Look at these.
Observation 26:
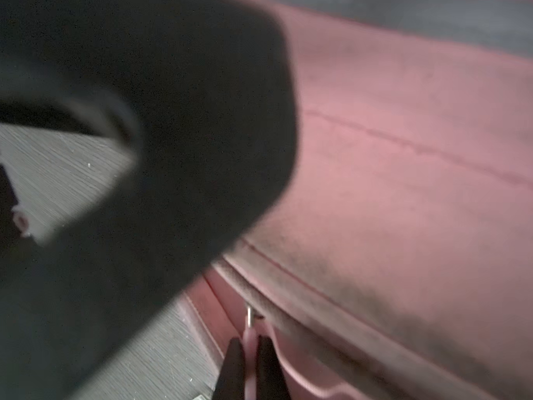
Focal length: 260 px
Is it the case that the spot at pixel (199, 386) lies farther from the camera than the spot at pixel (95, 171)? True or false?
False.
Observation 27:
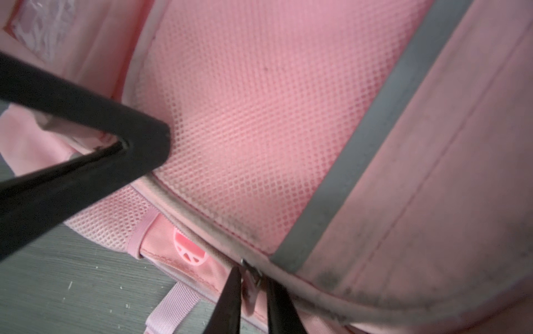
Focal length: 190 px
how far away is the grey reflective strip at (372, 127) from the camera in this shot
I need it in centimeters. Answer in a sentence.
The distance between the lens and the grey reflective strip at (372, 127) is 6cm.
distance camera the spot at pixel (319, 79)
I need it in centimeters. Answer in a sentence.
The range from the camera to the spot at pixel (319, 79) is 7cm.
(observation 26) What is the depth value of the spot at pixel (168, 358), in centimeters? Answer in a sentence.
From the lens, the spot at pixel (168, 358) is about 21cm away.
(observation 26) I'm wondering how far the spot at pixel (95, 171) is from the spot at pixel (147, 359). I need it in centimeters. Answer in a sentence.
The Euclidean distance from the spot at pixel (147, 359) to the spot at pixel (95, 171) measures 16cm.
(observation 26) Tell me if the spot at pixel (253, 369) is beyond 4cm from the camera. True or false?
True.
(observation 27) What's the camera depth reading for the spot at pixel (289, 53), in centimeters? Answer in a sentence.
In camera coordinates, the spot at pixel (289, 53) has a depth of 7cm.
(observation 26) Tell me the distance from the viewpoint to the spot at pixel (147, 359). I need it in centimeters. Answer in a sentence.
In camera coordinates, the spot at pixel (147, 359) has a depth of 22cm.
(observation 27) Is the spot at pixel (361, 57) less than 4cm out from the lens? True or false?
False.
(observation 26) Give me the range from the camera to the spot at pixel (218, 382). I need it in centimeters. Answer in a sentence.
The distance between the lens and the spot at pixel (218, 382) is 7cm.
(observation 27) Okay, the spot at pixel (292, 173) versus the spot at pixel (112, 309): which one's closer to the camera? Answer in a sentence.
Measured from the camera, the closer of the spot at pixel (292, 173) and the spot at pixel (112, 309) is the spot at pixel (292, 173).
